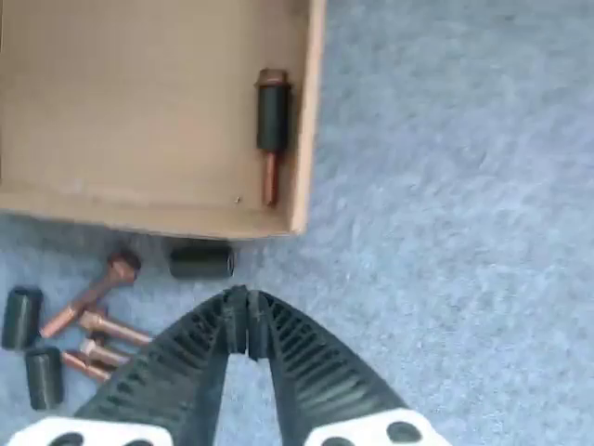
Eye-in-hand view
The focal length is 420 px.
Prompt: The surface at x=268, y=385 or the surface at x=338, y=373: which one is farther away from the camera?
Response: The more distant is the surface at x=268, y=385.

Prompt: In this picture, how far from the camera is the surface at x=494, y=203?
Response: The surface at x=494, y=203 sits about 10 inches away.

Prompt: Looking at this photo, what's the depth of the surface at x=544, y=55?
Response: Estimated at 9 inches.

